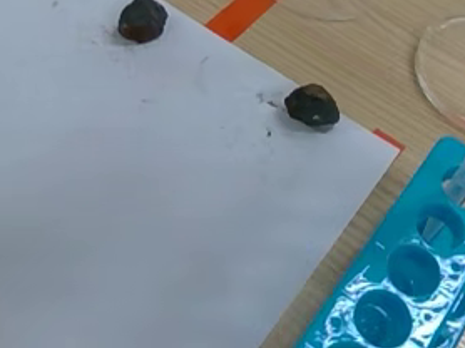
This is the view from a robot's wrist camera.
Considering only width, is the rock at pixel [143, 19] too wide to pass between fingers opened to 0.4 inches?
Yes.
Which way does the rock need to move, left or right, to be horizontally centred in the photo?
Right.
